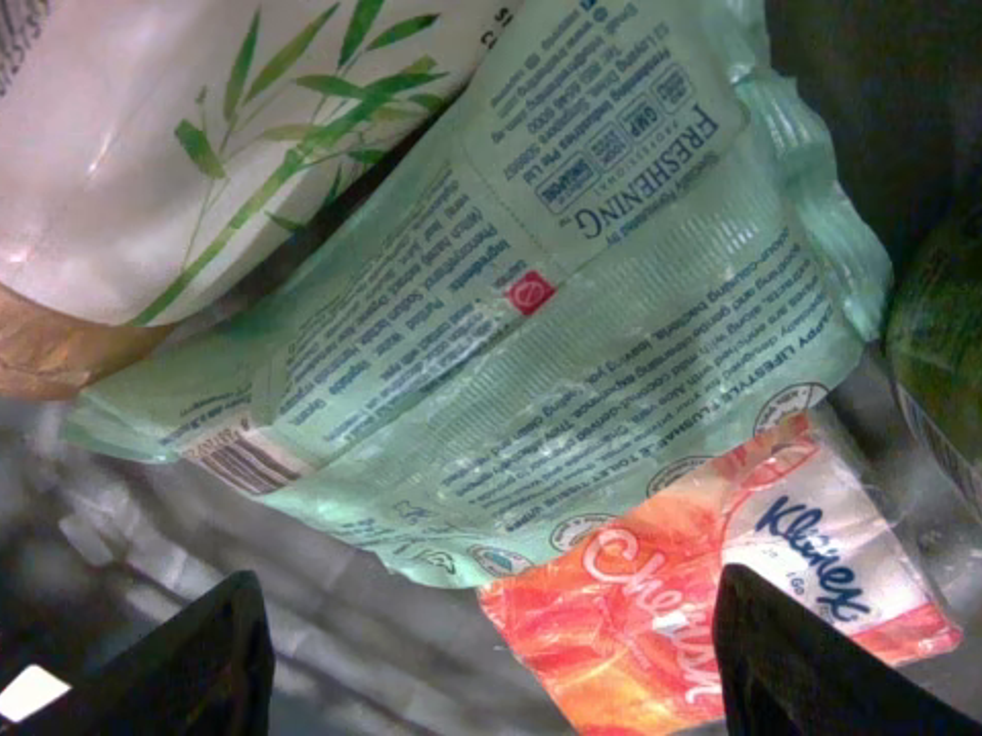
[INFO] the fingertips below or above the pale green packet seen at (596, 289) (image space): Below.
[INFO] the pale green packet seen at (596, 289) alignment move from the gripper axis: 1.4 cm right, 4.4 cm up.
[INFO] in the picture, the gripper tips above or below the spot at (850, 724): Above.
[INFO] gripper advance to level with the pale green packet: 1.2 cm.
